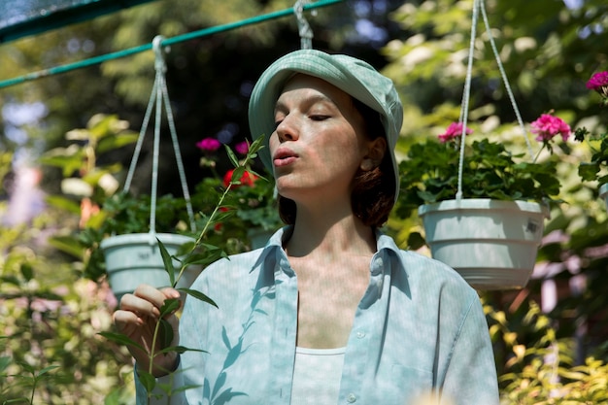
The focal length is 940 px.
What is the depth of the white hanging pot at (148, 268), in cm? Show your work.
Edges: (104, 259), (193, 241)
Actual size ≈ 23.4 cm
Apparent size = sqrt((193 - 104)^2 + (259 - 241)^2) = 91 px
Distance from the camera = focal length * actual size / apparent size = 940 * 23.4 / 91 = 241.7 cm
